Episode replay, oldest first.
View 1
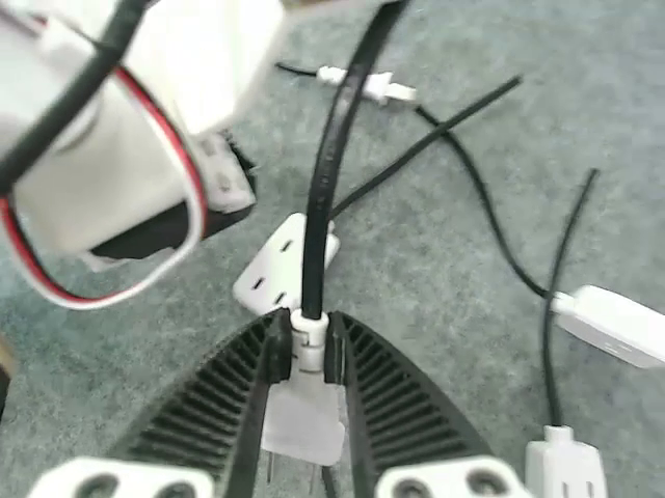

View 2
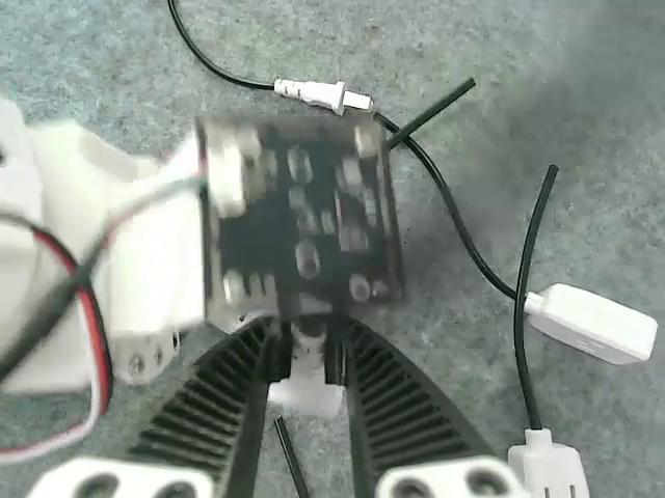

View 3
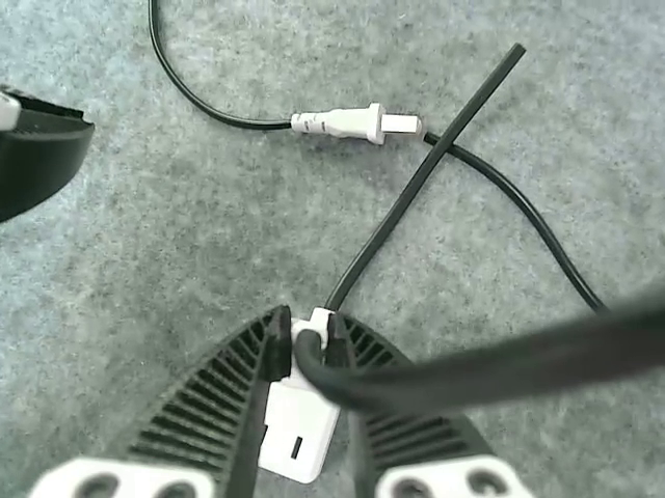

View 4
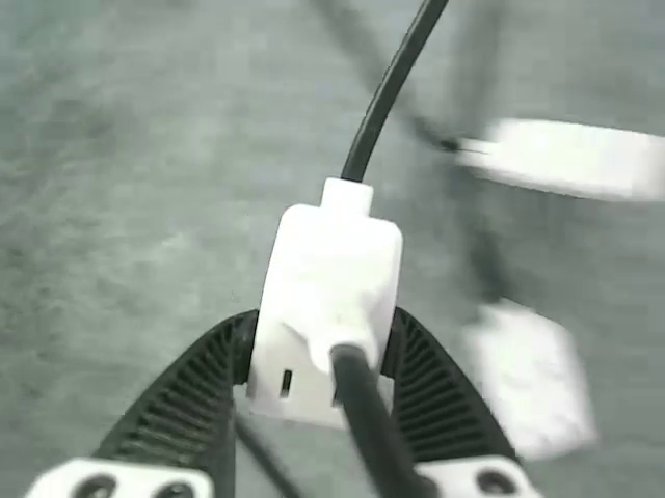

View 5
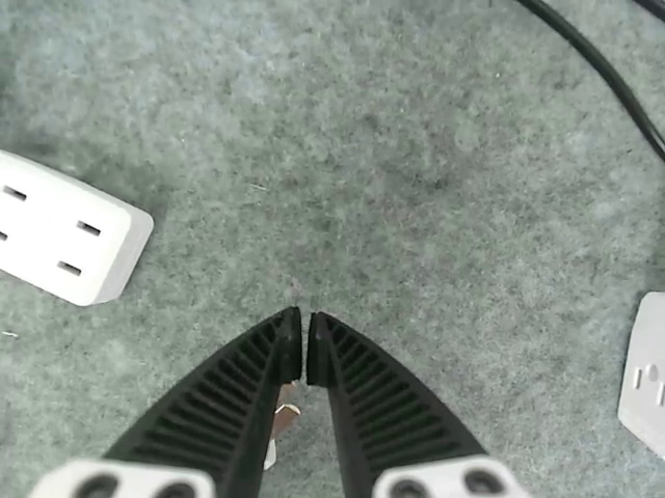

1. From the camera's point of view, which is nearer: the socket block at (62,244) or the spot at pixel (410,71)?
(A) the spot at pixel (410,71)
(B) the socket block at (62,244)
(B) the socket block at (62,244)
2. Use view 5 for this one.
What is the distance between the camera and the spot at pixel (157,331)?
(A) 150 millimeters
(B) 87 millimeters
(A) 150 millimeters
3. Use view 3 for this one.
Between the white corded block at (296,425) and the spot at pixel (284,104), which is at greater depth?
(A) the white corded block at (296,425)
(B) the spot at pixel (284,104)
(B) the spot at pixel (284,104)
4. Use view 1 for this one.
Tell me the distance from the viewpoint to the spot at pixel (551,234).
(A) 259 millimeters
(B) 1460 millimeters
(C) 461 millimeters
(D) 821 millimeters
(A) 259 millimeters
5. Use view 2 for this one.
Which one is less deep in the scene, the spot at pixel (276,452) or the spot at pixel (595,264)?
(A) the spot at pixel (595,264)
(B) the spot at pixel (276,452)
(B) the spot at pixel (276,452)
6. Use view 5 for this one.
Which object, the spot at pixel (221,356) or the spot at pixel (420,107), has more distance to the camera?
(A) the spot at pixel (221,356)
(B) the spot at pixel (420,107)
(B) the spot at pixel (420,107)
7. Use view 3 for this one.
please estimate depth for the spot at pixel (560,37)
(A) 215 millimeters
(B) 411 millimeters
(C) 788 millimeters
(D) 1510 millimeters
(A) 215 millimeters
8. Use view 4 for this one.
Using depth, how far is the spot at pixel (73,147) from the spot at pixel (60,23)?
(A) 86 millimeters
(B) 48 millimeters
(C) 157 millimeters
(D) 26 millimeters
(B) 48 millimeters
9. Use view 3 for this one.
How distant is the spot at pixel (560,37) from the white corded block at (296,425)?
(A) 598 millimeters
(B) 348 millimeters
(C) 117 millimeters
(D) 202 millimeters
(D) 202 millimeters
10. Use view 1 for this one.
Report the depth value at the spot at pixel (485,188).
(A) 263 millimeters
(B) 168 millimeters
(A) 263 millimeters
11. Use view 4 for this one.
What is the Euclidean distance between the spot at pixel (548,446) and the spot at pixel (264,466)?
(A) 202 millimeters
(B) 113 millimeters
(B) 113 millimeters
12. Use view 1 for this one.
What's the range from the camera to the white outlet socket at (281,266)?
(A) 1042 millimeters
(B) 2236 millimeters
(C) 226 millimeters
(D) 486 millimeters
(C) 226 millimeters
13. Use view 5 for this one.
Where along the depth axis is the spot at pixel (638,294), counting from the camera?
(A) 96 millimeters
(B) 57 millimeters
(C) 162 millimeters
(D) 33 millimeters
(C) 162 millimeters
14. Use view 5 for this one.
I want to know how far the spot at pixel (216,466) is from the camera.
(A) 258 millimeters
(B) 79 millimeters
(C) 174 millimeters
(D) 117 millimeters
(B) 79 millimeters
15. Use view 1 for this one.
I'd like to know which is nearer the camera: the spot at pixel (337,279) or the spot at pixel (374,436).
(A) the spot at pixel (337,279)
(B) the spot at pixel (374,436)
(B) the spot at pixel (374,436)
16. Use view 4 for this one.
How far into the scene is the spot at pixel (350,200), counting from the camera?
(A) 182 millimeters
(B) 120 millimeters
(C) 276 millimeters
(B) 120 millimeters
